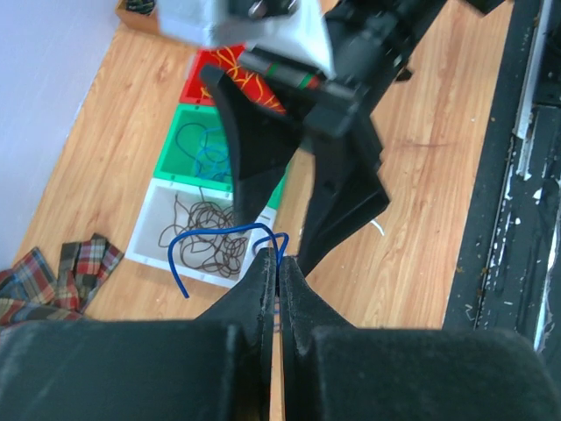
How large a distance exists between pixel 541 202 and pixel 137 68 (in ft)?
2.303

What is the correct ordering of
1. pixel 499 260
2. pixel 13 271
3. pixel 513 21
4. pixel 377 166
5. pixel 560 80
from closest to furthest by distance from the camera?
pixel 377 166 < pixel 499 260 < pixel 560 80 < pixel 513 21 < pixel 13 271

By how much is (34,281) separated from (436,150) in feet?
2.214

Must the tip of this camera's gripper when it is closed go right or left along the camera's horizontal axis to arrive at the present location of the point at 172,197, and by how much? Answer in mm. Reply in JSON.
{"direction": "left", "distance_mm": 164}

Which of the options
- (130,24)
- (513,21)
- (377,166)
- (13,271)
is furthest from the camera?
(130,24)

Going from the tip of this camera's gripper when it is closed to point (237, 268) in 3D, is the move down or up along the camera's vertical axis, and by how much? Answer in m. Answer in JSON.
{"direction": "down", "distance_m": 0.065}

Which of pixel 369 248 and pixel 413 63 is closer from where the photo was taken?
pixel 369 248

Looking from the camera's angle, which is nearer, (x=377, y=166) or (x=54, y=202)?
(x=377, y=166)

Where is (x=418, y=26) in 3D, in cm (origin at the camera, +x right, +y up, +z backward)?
(8.0, 10.7, -22.0)

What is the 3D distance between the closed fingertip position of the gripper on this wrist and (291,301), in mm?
54

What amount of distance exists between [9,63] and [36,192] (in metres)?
0.220

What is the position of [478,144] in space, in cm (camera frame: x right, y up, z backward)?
(27.3, 9.1, -52.2)

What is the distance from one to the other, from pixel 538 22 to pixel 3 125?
0.835m

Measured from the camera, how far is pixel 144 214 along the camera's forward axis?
533 millimetres

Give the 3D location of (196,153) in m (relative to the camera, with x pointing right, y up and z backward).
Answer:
(-0.136, 0.092, -0.617)

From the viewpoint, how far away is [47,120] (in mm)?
671

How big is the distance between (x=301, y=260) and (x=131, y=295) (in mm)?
445

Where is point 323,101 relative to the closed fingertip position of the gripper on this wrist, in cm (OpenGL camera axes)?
(2.2, 7.2, -3.0)

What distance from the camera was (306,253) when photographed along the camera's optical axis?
233 millimetres

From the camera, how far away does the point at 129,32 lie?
0.752m

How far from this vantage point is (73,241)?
2.095ft

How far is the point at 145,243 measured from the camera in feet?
1.764

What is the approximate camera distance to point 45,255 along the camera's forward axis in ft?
2.143

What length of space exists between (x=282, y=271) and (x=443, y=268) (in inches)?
16.78

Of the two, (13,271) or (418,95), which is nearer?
(418,95)

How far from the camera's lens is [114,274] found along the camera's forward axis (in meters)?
0.610

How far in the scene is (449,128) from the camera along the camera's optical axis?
538 mm
